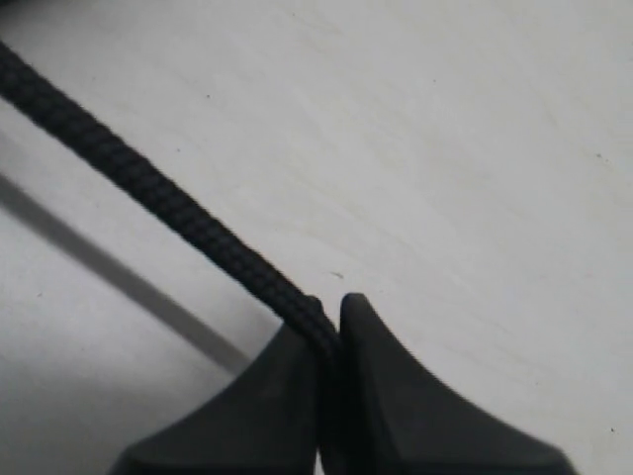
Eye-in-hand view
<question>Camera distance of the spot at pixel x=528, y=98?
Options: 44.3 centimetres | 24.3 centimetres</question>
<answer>24.3 centimetres</answer>
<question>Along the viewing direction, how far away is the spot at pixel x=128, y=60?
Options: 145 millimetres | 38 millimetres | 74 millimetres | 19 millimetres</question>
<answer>145 millimetres</answer>
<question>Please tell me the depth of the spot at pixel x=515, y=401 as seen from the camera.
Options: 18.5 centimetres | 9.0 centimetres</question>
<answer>18.5 centimetres</answer>
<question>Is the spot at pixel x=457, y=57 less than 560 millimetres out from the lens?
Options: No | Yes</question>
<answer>Yes</answer>
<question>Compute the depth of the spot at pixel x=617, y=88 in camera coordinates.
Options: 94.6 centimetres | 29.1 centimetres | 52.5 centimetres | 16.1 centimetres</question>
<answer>29.1 centimetres</answer>
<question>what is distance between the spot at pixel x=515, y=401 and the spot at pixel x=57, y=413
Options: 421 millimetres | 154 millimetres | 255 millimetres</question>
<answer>154 millimetres</answer>
